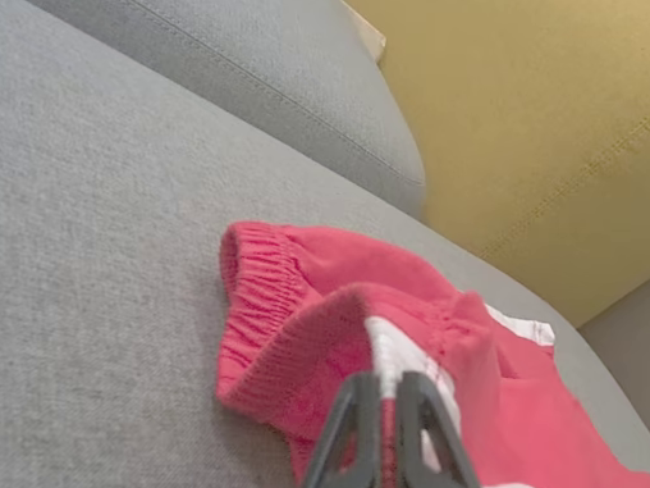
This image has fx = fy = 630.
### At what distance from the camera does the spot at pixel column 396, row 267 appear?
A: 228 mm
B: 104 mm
A

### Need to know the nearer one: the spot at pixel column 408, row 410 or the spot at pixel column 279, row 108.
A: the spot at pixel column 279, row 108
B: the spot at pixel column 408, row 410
B

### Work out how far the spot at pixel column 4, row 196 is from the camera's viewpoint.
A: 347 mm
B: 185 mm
B

